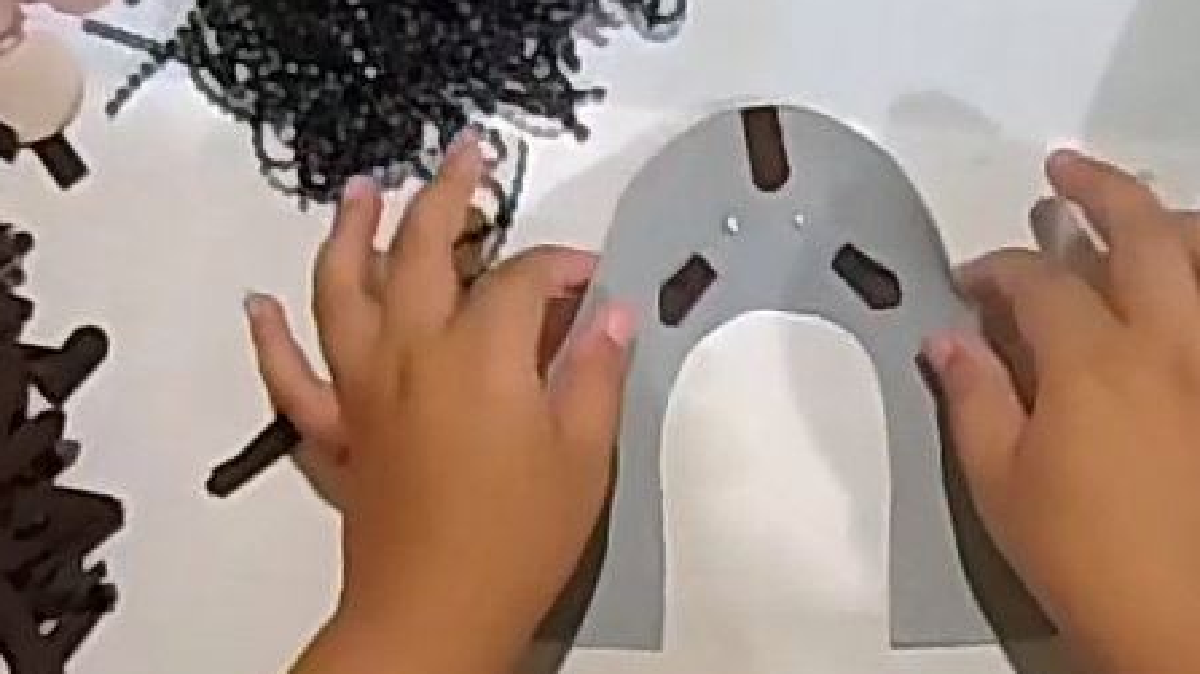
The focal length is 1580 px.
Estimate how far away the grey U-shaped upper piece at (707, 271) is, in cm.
46.7
